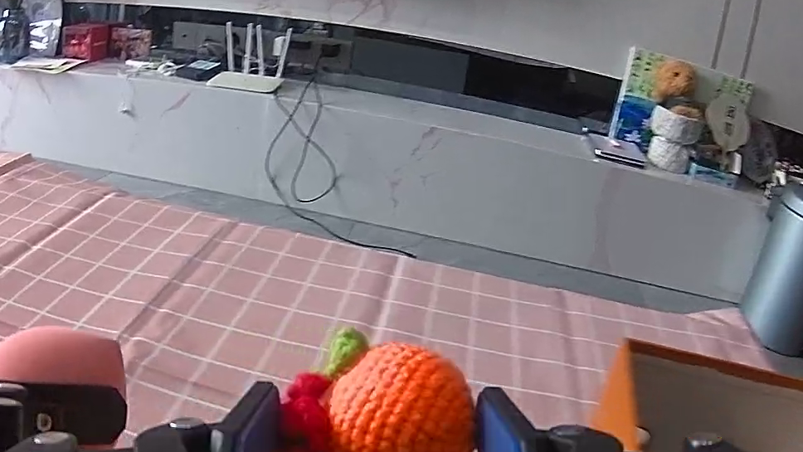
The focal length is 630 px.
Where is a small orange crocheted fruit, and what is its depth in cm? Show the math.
Position in the image: (401, 410)
Edge pixels: (330, 424), (473, 419)
Size in the image = sqrt((473 - 330)**2 + (424 - 419)**2) = 143 px
Real size ~ 3.3 cm
Depth = focal length * real size / size in the image = 630 * 3.3 / 143 = 14.5 cm
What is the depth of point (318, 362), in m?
0.463
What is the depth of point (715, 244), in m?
1.508
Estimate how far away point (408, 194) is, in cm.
163.4
